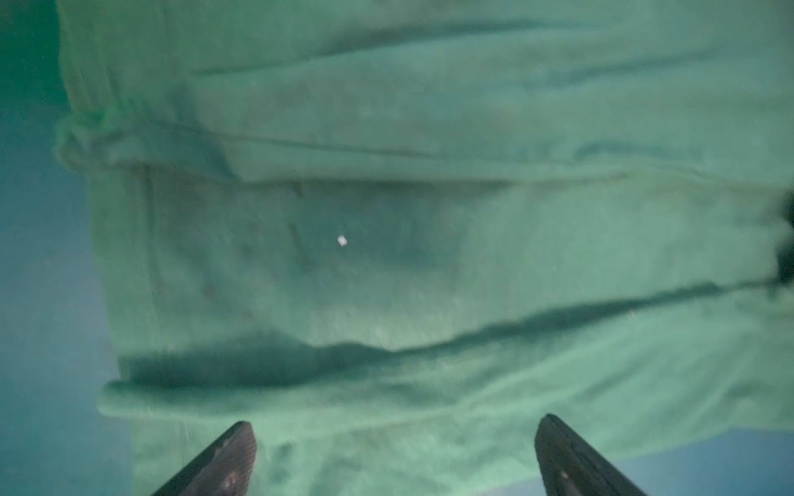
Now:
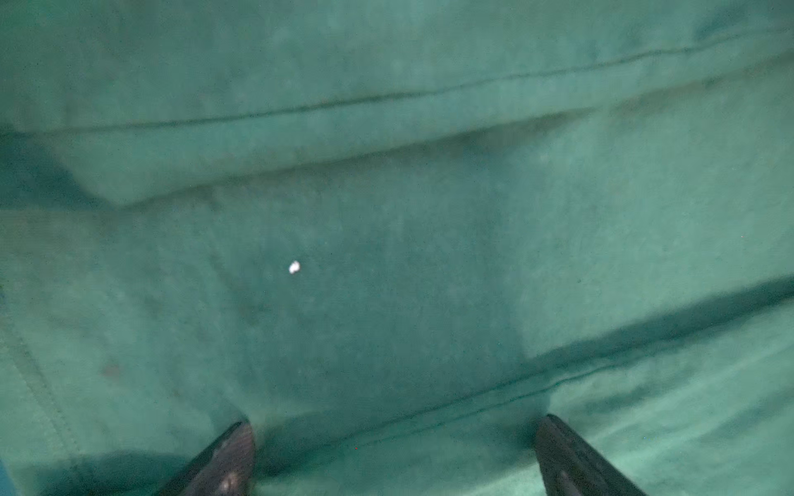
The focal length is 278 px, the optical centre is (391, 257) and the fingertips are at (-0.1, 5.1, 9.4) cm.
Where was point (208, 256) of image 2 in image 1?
[288, 225]
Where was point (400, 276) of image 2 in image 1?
[404, 258]
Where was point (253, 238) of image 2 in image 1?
[319, 218]
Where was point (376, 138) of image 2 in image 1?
[407, 175]
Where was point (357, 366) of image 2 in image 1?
[367, 313]
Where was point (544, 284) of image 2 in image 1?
[488, 278]
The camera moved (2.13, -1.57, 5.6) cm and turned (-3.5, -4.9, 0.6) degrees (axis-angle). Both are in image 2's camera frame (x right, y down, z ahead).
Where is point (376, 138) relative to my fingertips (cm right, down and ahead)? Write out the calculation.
In image 1: (407, 175)
Lens distortion: small
With the camera's turn undone = (407, 175) rotated by (3.5, 4.9, -0.6) degrees = (431, 155)
Shift in x = 431 − 376 = 55 px
Pixels from centre = 431 − 391 = 40 px
Depth = (focal length × move right − pixels from centre × move ahead) / shift = (278 × 2.13 − 40 × 5.6) / 55 = (592.14 − 224) / 55 = 368.14 / 55 = 6.7 cm
Right of the camera ≈ -0.4 cm
Down from the camera ≈ -2.7 cm
From the fingertips = (right, down, depth) − fingertips = (-0.4, -2.7, 6.7) − (-0.1, 5.1, 9.4) = (-0.3, -7.8, -2.7) cm
Between the fingers? no
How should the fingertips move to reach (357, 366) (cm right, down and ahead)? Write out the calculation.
In image 1: (367, 313)
Lens distortion: small
With the camera's turn undone = (367, 313) rotated by (3.5, 4.9, -0.6) degrees = (391, 295)
Shift in y = 295 − 366 = -71 px
Pixels from centre = 295 − 257 = 38 px
Depth = (focal length × move down − pixels from centre × move ahead) / shift = (278 × (-1.57) − 38 × 5.6) / (-71) = (-436.46 − 212.8) / (-71) = -649.26 / (-71) = 9.1 cm
Right of the camera ≈ -1.1 cm
Down from the camera ≈ 3.3 cm
From the fingertips = (right, down, depth) − fingertips = (-1.1, 3.3, 9.1) − (-0.1, 5.1, 9.4) = (-1.0, -1.8, -0.3) cm
Between the fingers? maybe
